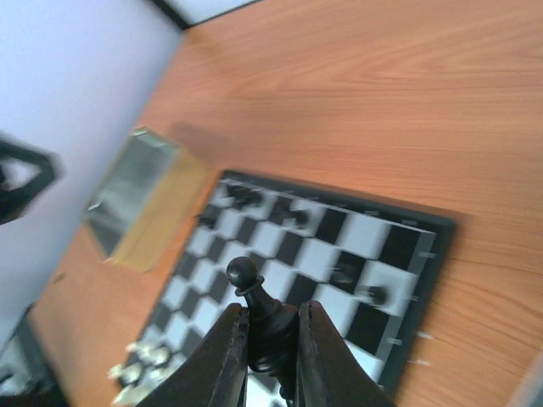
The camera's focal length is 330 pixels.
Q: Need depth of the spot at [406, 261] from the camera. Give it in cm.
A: 23.8
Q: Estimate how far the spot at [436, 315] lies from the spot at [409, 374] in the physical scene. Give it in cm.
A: 4.4
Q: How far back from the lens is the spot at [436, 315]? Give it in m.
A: 0.227
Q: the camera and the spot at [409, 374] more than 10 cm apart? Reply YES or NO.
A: YES
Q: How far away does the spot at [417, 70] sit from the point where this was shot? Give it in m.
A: 0.321
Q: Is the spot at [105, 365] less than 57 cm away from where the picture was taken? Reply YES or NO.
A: YES
